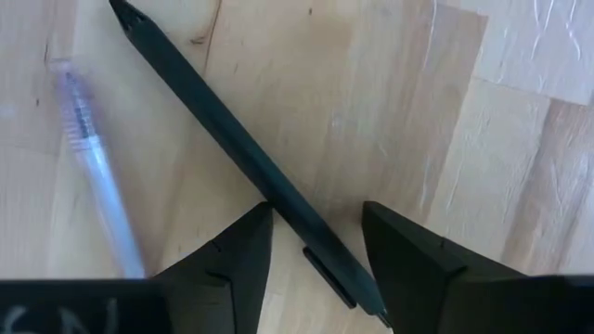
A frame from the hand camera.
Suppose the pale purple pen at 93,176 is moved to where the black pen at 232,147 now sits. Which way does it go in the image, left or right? right
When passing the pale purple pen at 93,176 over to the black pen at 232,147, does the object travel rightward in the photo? yes
